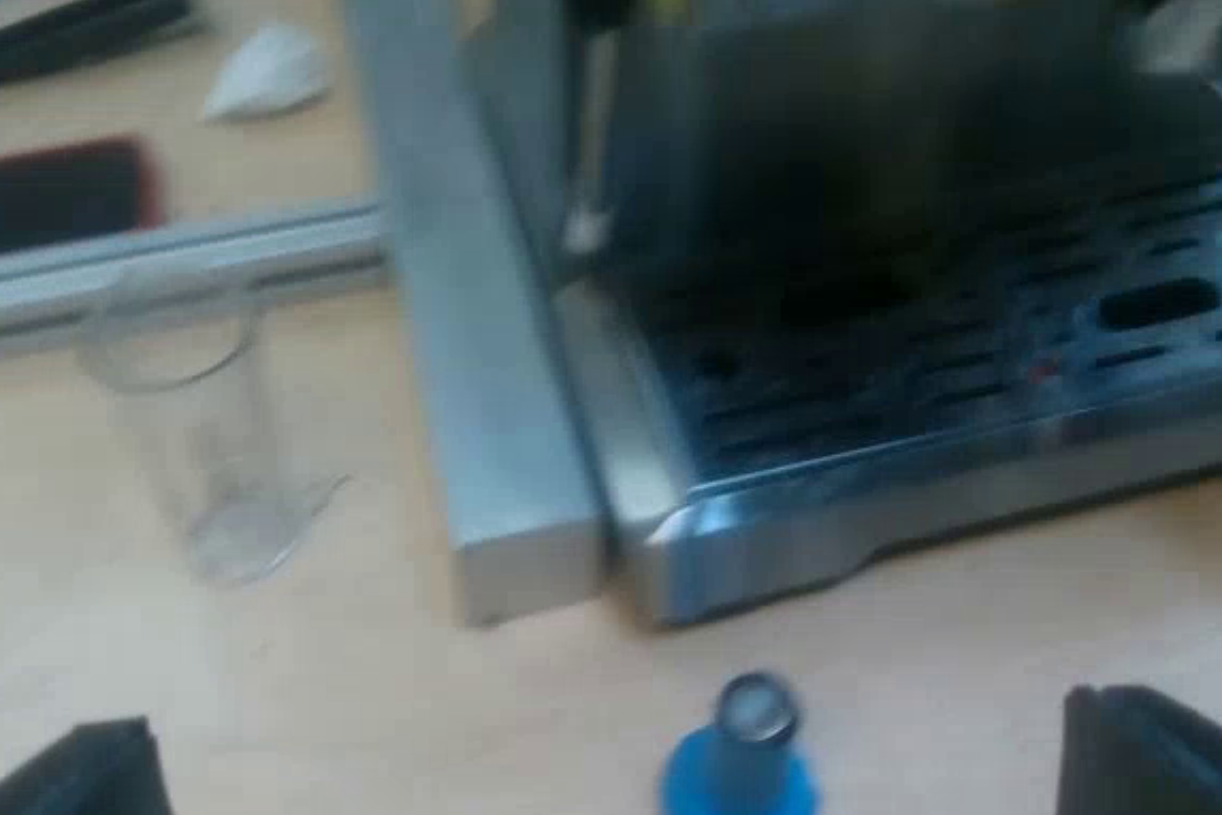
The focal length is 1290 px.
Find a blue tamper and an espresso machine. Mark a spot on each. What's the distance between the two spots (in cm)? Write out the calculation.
Blue tamper: pixel (736, 790), depth: about 39.0 cm
Espresso machine: pixel (875, 225), depth: about 51.5 cm
Gap in the image plane: about 20.9 cm
Depth gap = 51.5 - 39.0 = 12.5 cm
Distance = sqrt(gap in the image plane^2 + depth gap^2) = sqrt(20.9^2 + 12.5^2) = 24.4 cm
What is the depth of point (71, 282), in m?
0.56
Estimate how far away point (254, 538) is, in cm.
47.6
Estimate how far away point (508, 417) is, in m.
0.47
